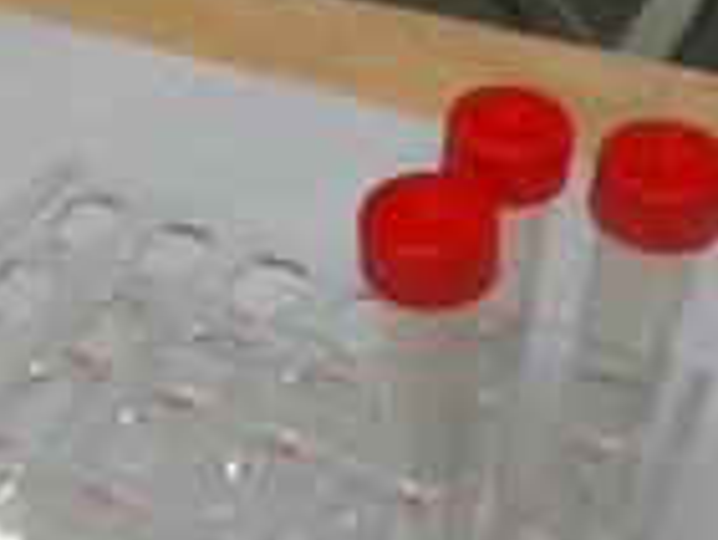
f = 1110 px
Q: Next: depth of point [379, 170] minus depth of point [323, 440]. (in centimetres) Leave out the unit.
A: 16.6
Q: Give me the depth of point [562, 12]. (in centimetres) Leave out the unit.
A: 164.8
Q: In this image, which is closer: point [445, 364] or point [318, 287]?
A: point [445, 364]
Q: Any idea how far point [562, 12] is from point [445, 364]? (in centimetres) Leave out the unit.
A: 155.1
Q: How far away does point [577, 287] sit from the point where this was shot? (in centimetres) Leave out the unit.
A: 33.1
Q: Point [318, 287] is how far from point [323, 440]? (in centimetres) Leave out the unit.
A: 3.9
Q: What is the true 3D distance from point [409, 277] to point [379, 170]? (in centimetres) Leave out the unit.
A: 21.6
